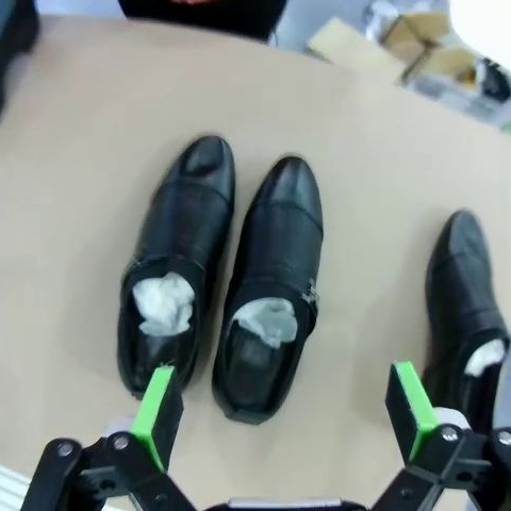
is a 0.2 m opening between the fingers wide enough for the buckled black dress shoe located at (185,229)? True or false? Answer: true
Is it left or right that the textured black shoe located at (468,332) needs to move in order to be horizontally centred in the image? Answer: left
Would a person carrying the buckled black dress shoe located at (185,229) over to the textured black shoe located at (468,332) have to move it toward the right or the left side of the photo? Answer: right
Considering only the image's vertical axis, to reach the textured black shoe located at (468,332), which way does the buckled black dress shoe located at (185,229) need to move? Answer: down
